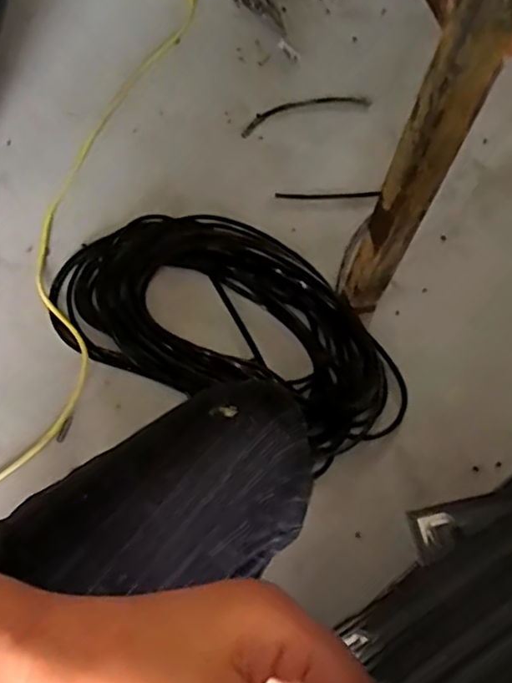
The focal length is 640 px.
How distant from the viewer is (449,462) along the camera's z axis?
98.4 centimetres

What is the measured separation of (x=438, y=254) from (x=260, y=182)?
356 millimetres

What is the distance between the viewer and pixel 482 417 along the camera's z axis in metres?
1.016

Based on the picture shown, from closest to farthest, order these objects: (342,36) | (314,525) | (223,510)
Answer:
1. (223,510)
2. (314,525)
3. (342,36)

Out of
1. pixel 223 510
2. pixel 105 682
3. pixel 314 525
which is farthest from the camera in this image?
pixel 314 525

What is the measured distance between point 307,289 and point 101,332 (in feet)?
1.133

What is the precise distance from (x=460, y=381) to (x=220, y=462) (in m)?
0.651

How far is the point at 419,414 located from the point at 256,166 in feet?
1.811

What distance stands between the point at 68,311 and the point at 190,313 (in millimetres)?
199

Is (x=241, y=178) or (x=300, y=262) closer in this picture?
(x=300, y=262)

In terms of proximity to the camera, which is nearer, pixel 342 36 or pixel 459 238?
pixel 459 238

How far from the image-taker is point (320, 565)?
923 millimetres

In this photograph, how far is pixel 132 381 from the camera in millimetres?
999

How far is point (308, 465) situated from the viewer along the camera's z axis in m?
0.560

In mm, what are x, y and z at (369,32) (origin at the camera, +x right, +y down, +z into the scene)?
(239, -649, 1348)

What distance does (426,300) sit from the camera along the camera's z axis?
109.9cm

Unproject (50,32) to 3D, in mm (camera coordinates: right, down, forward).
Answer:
(-425, -639, 1309)

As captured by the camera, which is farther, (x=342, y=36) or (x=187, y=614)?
(x=342, y=36)

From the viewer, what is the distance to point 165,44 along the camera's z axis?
1262mm

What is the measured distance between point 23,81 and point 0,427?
680 mm

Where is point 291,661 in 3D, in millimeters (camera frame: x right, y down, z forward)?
(12, 110, 220)

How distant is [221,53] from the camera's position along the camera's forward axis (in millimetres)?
1263

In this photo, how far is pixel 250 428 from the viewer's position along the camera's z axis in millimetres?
518
